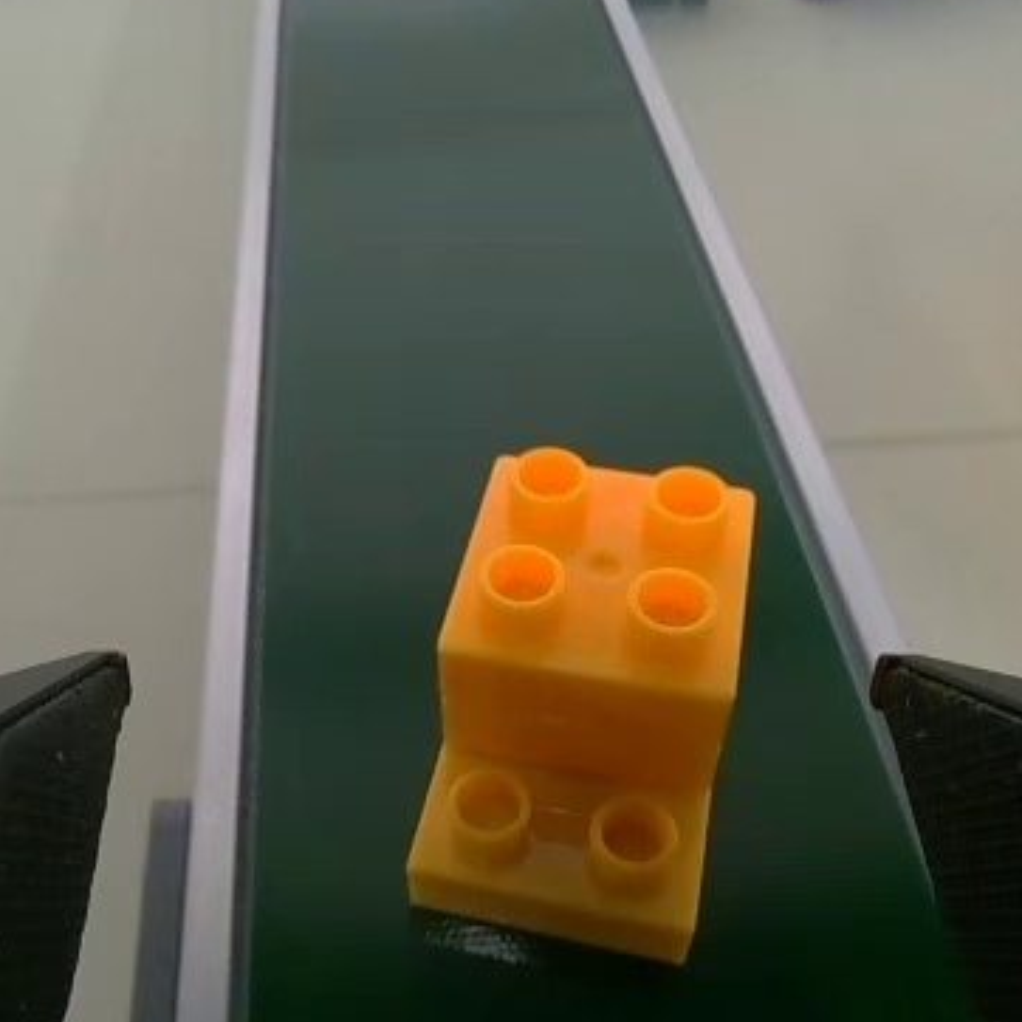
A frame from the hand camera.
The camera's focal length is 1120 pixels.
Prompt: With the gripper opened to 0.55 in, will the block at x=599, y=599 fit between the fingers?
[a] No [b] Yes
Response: [a]

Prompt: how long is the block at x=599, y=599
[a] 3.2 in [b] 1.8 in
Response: [b]

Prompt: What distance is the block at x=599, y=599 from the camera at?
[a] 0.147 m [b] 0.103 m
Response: [b]

